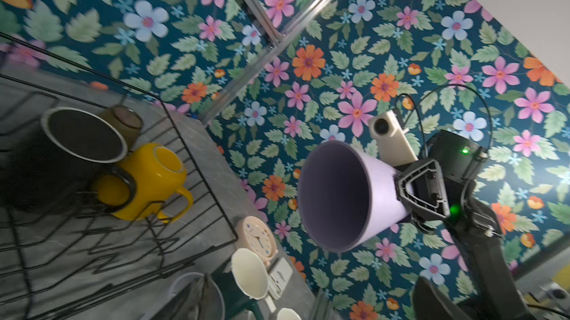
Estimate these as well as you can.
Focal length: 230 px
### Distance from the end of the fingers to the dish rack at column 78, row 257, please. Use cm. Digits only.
37.0

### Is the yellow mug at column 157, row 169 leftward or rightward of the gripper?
left

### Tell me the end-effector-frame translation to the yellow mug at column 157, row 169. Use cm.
left 22.2; down 7.1; forward 23.4

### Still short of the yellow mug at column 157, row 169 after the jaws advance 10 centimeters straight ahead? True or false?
true

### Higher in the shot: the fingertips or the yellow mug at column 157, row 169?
the yellow mug at column 157, row 169

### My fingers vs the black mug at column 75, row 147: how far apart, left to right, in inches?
left 10.1

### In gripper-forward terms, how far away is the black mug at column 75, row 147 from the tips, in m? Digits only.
0.172

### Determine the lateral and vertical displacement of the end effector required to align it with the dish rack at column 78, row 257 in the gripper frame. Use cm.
left 30.1; down 14.9

